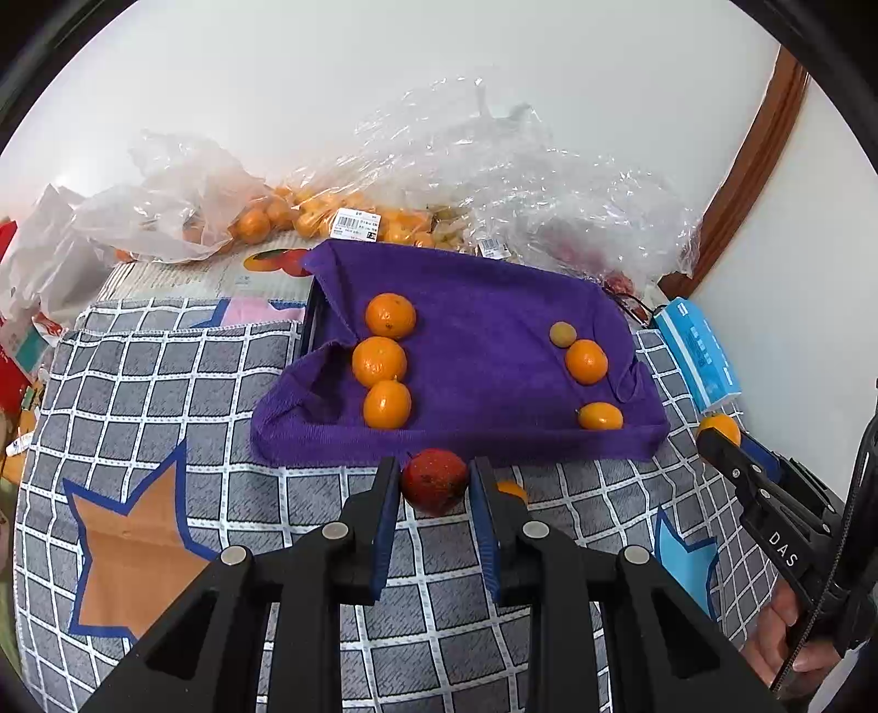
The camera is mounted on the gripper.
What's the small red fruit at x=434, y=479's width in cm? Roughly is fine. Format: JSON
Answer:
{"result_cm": 2}
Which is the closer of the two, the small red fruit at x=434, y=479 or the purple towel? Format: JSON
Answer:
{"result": "small red fruit"}
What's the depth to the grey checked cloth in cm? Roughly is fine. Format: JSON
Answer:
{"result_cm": 23}
